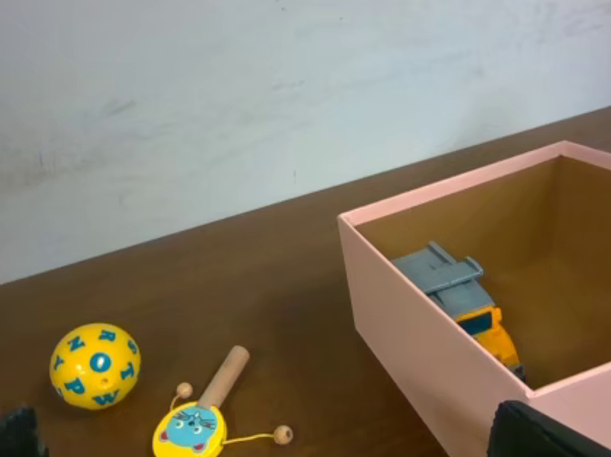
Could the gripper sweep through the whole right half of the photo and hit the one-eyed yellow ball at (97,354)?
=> No
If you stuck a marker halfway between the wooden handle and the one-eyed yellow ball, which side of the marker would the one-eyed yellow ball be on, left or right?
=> Left
